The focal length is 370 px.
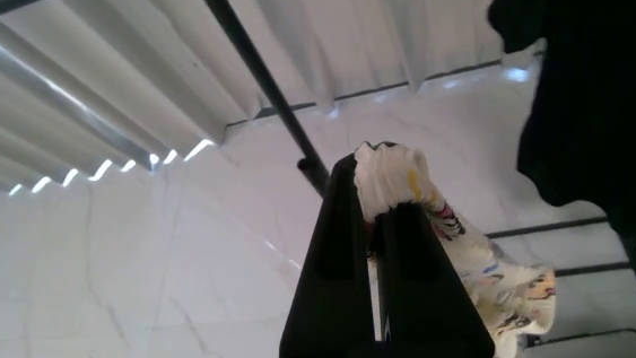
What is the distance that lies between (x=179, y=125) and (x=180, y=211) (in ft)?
1.252

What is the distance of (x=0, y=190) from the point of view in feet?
6.835

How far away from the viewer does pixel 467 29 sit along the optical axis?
52.80 inches

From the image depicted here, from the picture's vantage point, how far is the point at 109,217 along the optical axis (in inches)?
68.73

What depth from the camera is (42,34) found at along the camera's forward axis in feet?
3.952

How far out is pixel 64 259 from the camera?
1.721 meters

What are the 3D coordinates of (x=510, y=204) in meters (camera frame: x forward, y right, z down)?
(1.174, 0.632, 0.085)

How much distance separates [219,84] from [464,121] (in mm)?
1000

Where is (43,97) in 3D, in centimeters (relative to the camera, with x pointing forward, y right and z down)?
(146.1, -107.7, -32.1)

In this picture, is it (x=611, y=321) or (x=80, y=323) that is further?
(x=80, y=323)

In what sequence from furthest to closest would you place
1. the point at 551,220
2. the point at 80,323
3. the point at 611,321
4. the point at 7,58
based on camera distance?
the point at 80,323
the point at 7,58
the point at 551,220
the point at 611,321

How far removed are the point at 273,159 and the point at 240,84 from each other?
0.356 m

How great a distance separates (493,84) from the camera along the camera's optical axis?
1406 millimetres

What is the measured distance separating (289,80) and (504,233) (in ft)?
3.239

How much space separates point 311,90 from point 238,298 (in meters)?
0.862

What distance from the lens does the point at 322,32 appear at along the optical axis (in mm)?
1339

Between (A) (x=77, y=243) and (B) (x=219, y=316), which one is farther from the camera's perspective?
(A) (x=77, y=243)

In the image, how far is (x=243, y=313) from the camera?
1303mm

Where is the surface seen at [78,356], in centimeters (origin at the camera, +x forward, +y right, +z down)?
(145.5, -93.2, 69.2)

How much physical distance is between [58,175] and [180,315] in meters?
1.172

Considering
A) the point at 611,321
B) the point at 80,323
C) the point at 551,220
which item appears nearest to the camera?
the point at 611,321

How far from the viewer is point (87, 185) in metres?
1.893

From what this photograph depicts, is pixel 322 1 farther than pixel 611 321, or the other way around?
pixel 322 1
